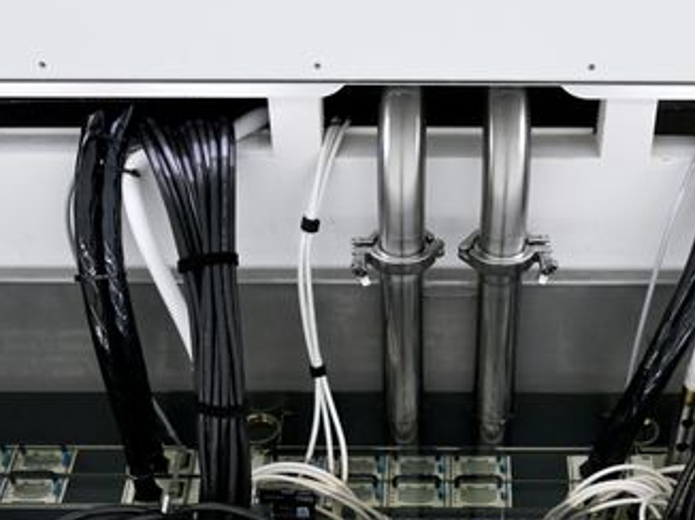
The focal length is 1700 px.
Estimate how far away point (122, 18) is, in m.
1.328
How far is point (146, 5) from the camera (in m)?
1.320
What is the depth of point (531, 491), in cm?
151.6
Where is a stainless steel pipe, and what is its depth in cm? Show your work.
Pixel: (499, 258)
Opposite edges: (491, 442), (512, 88)
Apparent size = √((512 - 491)² + (442 - 88)²) = 355 px
Real size ≈ 29.8 cm
Depth = focal length · real size / apparent size = 1700 · 29.8 / 355 = 142.7 cm
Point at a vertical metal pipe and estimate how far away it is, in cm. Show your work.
Pixel: (401, 254)
Opposite edges: (401, 88), (406, 442)
Apparent size = √((406 - 401)² + (442 - 88)²) = 354 px
Real size ≈ 29.7 cm
Depth = focal length · real size / apparent size = 1700 · 29.7 / 354 = 142.6 cm
